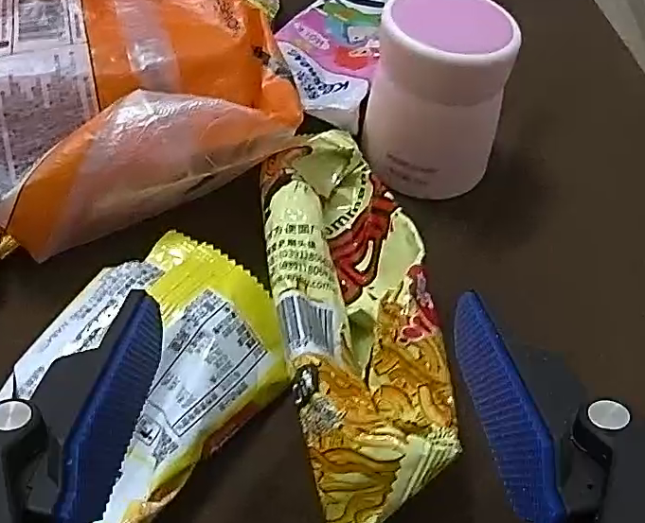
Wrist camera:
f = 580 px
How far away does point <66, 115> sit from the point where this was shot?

17.3cm

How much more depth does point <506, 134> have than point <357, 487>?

10.8cm

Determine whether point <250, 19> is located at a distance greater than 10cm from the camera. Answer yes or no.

yes

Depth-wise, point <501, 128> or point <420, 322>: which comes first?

point <420, 322>

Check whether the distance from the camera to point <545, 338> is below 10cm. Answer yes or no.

no

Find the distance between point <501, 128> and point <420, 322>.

13.3cm

